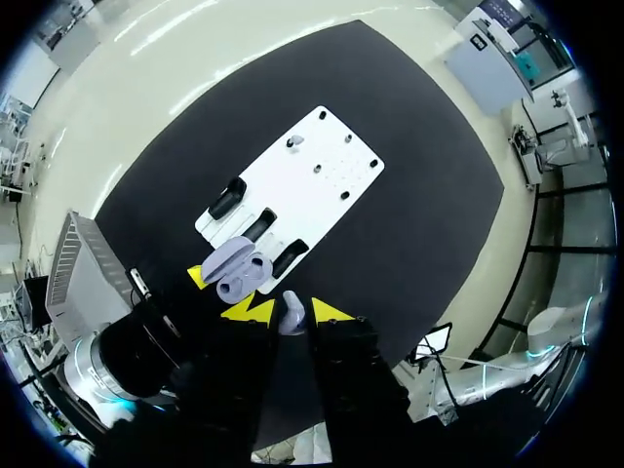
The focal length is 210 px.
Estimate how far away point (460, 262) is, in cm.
35.5
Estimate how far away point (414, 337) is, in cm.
33.6
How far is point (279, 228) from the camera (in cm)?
30.6
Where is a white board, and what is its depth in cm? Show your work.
Pixel: (285, 184)
Edges: (254, 161), (327, 232)
Span in the image = √((327 − 254)² + (232 − 161)²) = 102 px
Actual span ≈ 15.7 cm
Distance from the camera = focal length × actual span ÷ span in the image = 210 × 15.7 ÷ 102 = 32.3 cm
